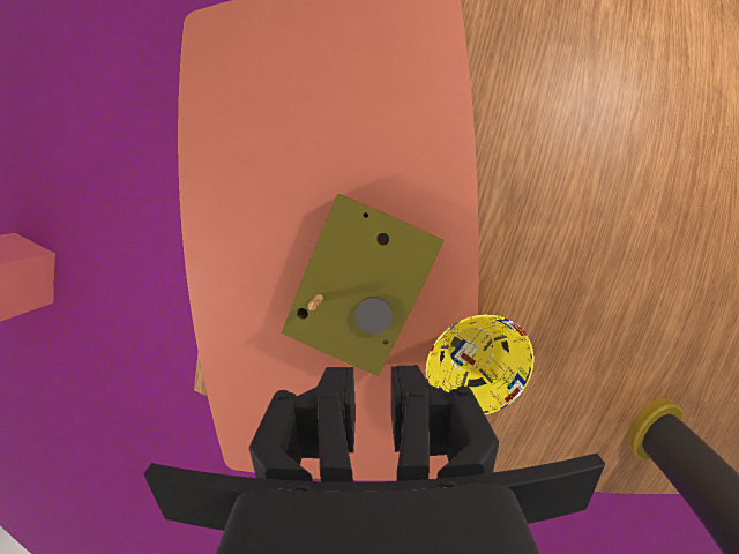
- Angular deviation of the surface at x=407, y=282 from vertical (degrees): 90 deg
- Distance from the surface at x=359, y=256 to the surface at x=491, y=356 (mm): 174mm
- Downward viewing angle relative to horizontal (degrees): 79 deg
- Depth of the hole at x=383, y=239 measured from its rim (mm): 13mm
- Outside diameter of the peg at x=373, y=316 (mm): 34mm
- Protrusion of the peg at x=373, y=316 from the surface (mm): 7mm
